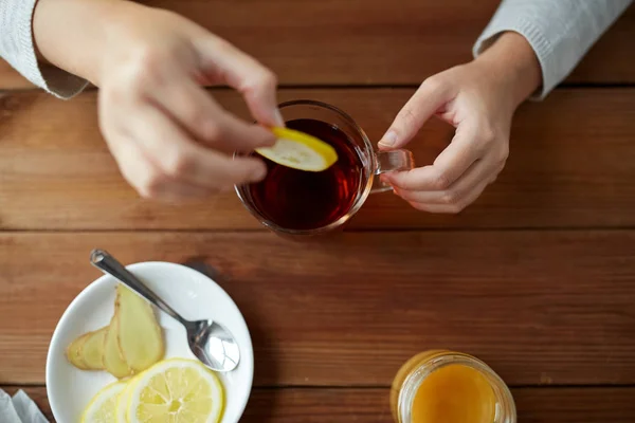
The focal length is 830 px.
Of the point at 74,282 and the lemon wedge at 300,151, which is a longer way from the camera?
The point at 74,282.
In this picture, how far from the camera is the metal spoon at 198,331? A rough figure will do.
56cm.
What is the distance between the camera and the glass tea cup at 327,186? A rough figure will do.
56cm.
